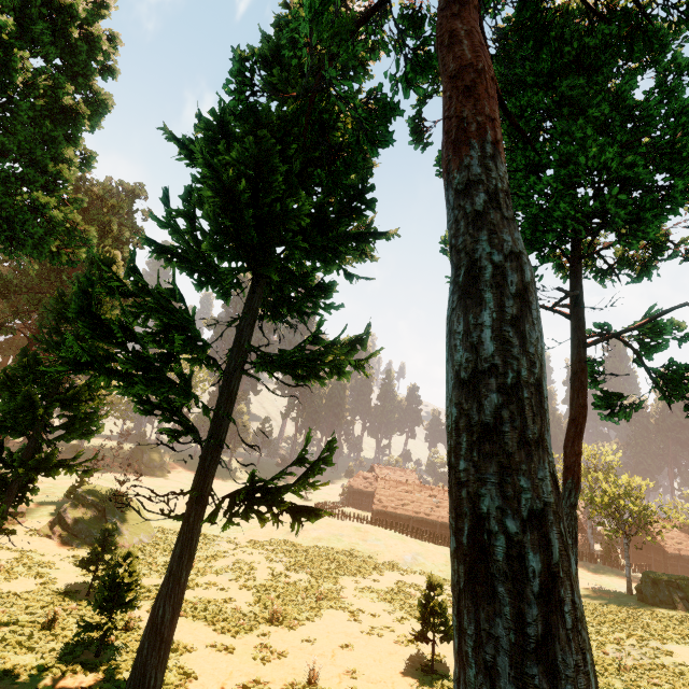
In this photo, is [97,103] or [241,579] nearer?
[97,103]

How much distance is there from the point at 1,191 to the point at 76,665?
15812 millimetres

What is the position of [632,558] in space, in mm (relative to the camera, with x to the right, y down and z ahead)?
(47701, 35397, 57062)

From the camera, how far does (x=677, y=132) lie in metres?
9.74

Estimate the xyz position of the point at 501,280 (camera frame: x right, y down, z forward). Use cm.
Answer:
(157, -64, 346)

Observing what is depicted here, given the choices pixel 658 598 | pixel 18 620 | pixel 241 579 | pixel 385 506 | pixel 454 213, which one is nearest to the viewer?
pixel 454 213

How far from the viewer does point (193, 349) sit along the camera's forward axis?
13422mm

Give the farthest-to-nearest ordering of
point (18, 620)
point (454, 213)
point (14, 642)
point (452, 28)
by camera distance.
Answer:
point (18, 620) → point (14, 642) → point (452, 28) → point (454, 213)

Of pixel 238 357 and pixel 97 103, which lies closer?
pixel 238 357

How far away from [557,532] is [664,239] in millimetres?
17420

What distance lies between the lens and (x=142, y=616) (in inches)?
671

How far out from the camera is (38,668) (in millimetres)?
11164

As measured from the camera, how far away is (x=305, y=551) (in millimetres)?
32125

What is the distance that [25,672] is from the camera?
1091 cm

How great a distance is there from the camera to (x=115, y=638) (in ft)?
46.3

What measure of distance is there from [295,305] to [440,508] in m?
50.8

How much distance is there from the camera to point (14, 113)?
33.4 ft

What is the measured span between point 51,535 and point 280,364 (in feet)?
86.5

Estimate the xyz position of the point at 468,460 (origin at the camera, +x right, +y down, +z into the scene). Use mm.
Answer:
(1052, 980, 2916)

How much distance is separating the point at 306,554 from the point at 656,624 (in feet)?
81.8

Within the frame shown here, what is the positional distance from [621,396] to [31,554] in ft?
113

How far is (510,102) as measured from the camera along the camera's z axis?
1420 centimetres

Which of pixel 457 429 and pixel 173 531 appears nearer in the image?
pixel 457 429
